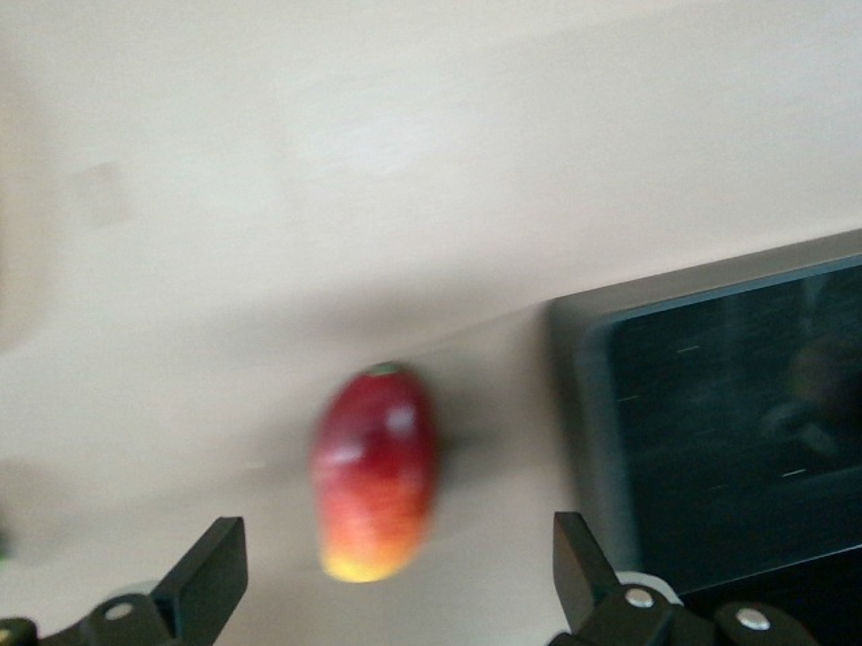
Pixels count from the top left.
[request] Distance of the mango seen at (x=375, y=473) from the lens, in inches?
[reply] 10.2in
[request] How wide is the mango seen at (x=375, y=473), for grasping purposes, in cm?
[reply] 6.5cm
